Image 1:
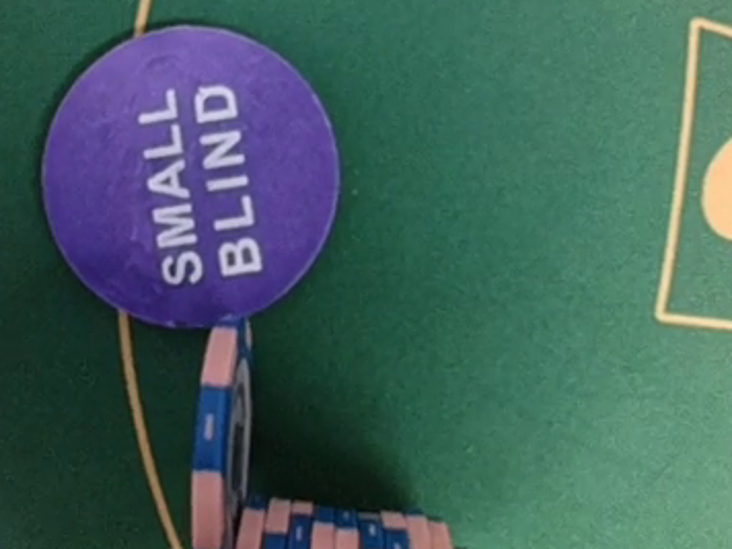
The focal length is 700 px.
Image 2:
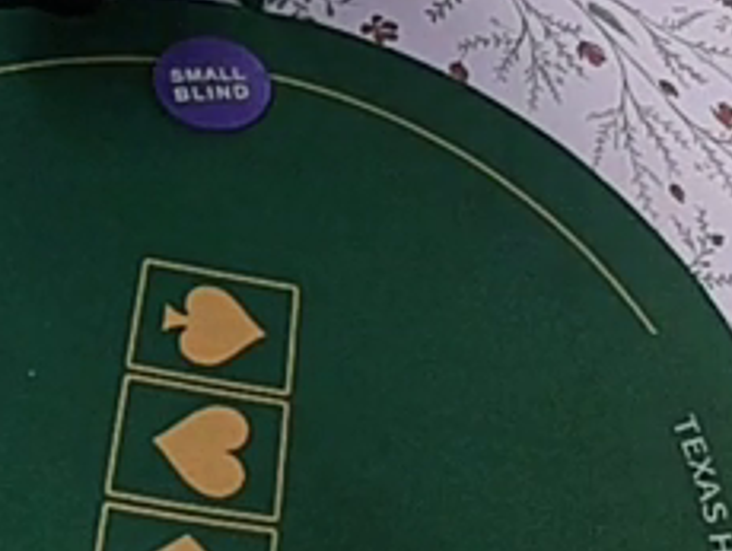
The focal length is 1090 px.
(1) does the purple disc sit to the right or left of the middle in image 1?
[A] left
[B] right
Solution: A
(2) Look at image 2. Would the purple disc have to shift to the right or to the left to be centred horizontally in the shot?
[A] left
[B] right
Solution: B
